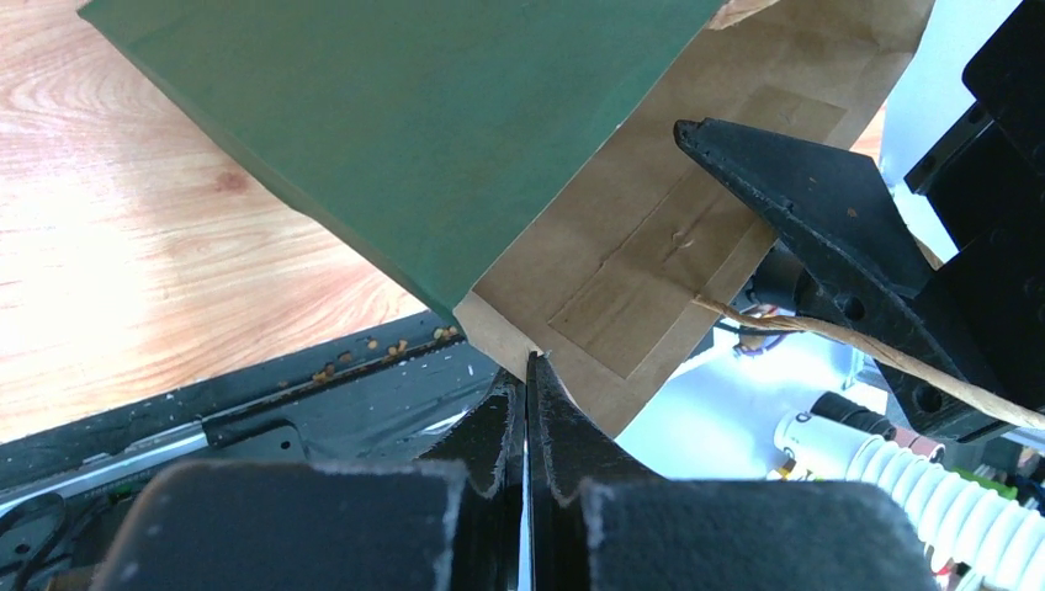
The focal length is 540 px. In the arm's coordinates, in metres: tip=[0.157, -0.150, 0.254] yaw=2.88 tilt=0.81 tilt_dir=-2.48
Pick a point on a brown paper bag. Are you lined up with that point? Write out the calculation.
Brown paper bag: pixel (643, 237)
Spot straight below the gripper: (326, 238)
Error right in the image ≈ 0.082 m
Error up in the image ≈ 0.024 m
Image right, in the arm's axes = (cos(yaw), sin(yaw)) = (cos(2.88), sin(2.88)) = (-0.966, 0.259)
Image up, in the arm's axes = (-sin(yaw), cos(yaw)) = (-0.259, -0.966)
Move = error right × image right + error up × image up = 0.082 × (-0.966, 0.259) + 0.024 × (-0.259, -0.966) = (-0.085, -0.002) m
Target = tip + move = (0.157, -0.150) + (-0.085, -0.002) = (0.072, -0.152) m
Distance to move = √((-0.085)² + (-0.002)²) = 0.085 m
Lined up (within 0.02 m)? 0.085 ≥ 0.02, so no
